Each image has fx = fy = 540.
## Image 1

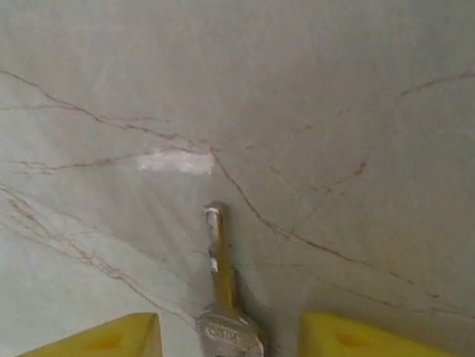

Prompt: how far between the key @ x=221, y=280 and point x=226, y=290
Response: 0.2 centimetres.

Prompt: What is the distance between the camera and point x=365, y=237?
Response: 8.3 centimetres.

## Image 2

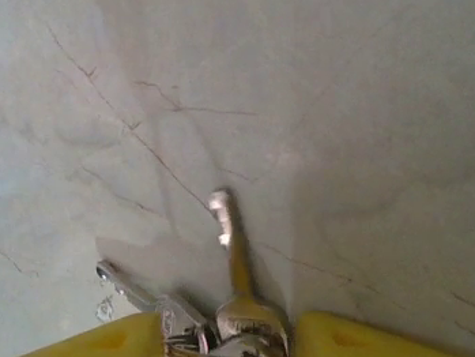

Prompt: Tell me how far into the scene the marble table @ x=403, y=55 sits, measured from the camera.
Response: 6.7 centimetres.

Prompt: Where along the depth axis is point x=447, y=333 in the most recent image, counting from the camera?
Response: 7.8 centimetres.

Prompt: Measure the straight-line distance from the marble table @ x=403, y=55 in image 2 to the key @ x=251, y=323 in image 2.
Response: 5.4 centimetres.

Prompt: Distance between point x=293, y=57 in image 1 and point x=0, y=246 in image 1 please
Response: 8.2 centimetres.

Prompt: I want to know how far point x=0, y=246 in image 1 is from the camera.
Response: 11.9 centimetres.

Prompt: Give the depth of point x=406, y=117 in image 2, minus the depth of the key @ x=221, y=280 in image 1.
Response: -2.5 centimetres.

